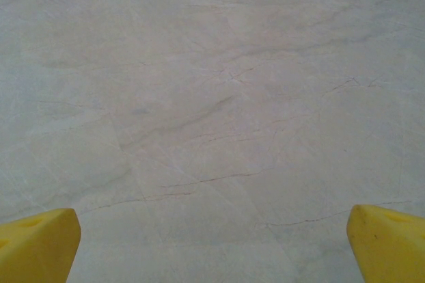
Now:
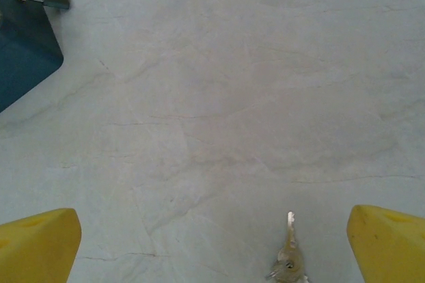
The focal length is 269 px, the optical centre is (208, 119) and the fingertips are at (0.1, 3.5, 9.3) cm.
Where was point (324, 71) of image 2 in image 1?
[80, 114]
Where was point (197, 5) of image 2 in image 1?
out of view
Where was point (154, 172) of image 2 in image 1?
out of view
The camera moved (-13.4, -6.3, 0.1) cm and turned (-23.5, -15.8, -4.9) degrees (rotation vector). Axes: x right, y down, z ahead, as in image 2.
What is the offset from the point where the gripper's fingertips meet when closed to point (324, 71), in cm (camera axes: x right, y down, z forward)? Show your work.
Same point in image 1: (80, 114)
Lens distortion: small
Without the rotation = (80, 114) rotated by (23.5, 15.8, 4.9) degrees = (161, -7)
Disparity in x = 161 - 324 = -163 px
Pixels from centre = 161 - 208 = -47 px
Depth = (focal length * move right - pixels from centre * move ahead) / disparity = (269 * (-13.4) - (-47) * 0.1) / (-163) = (-3604.6 - (-4.7)) / (-163) = -3599.9 / (-163) = 22.1 cm
Right of the camera = (x - centre x) * depth / focal length = (324 - 208) * 22.1 / 269 = 9.5 cm
Down from the camera = (y - centre y) * depth / focal length = (71 - 119) * 22.1 / 269 = -3.9 cm
Offset = (right, down, depth) - fingertips = (9.5, -3.9, 22.1) - (0.1, 3.5, 9.3) = (9.4, -7.4, 12.8) cm
Is that point where the fingertips would close? no
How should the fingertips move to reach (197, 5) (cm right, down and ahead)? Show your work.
Same point in image 1: out of view, so can't triangulate
Depth by eye ≈ 27.6 cm
Right of the camera = (x - centre x) * depth / focal length = (197 - 208) * 27.6 / 269 = -1.1 cm
Down from the camera = (y - centre y) * depth / focal length = (5 - 119) * 27.6 / 269 = -11.7 cm
Offset = (right, down, depth) - fingertips = (-1.1, -11.7, 27.6) - (0.1, 3.5, 9.3) = (-1.2, -15.2, 18.3) cm
Is that point where the fingertips would close? no
